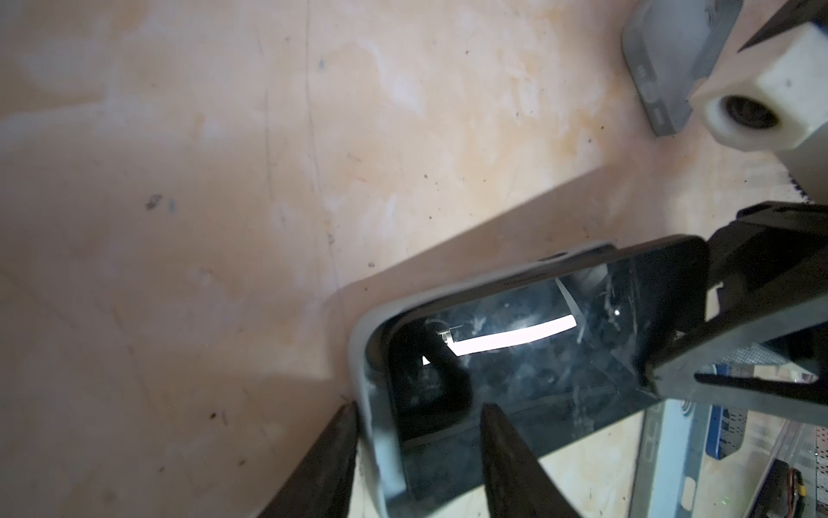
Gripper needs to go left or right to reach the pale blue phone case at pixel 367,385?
left
